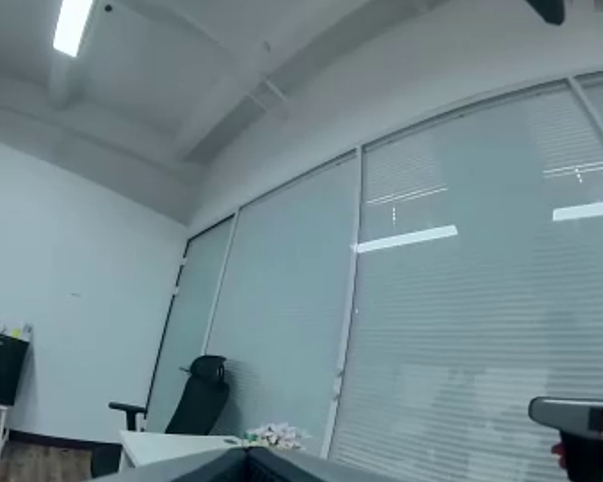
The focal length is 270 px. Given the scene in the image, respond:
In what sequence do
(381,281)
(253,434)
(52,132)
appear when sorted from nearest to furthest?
(253,434) < (381,281) < (52,132)

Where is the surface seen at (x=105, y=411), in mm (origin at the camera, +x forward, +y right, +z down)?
(1690, -1784, 1506)

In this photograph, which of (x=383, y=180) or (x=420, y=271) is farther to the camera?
(x=383, y=180)

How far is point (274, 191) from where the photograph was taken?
2.01m

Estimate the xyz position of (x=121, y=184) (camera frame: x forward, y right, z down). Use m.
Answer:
(2.521, -1.855, -0.706)

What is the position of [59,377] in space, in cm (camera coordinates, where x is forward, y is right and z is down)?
(150.0, -206.9, 107.6)

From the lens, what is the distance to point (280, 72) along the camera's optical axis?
245.0 cm

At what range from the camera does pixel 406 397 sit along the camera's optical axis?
2.645ft

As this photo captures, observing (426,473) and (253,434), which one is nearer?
(426,473)

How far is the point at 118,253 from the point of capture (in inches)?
88.57

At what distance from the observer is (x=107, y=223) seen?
2.25 metres

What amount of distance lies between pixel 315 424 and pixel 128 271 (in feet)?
7.44

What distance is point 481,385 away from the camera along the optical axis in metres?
0.69

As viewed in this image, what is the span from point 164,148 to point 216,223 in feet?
4.61

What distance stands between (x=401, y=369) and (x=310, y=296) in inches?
22.58

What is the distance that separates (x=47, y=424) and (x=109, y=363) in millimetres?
822

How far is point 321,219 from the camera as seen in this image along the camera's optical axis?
153.4 cm

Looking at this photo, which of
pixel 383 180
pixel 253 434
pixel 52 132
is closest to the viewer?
pixel 253 434

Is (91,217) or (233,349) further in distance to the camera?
(91,217)

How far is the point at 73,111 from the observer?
2.30 metres

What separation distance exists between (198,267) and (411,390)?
209.5 cm

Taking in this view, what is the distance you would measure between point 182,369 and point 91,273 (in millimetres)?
1276

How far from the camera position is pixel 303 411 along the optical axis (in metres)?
1.01
